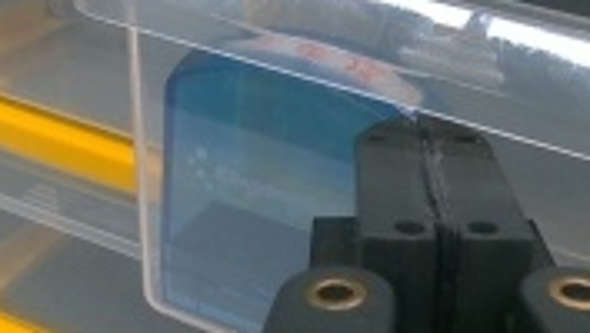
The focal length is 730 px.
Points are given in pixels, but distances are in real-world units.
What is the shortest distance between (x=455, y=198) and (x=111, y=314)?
185mm

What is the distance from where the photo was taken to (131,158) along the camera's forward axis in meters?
0.20

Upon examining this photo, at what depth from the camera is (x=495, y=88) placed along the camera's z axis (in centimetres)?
8.7

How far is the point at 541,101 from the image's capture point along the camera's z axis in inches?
3.37

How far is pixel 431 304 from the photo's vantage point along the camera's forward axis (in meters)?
0.08

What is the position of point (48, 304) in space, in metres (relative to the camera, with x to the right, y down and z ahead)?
(-0.086, 0.049, 0.263)

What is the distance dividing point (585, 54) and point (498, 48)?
0.39 inches

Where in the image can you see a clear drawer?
(585, 121)

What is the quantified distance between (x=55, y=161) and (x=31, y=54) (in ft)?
0.10

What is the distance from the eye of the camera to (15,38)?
0.689ft

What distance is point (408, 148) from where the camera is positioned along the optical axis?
10.7cm

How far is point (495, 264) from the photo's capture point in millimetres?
81

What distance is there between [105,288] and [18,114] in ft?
0.20

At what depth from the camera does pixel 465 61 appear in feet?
0.29

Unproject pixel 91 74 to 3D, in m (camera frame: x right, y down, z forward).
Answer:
(-0.055, -0.025, 0.203)
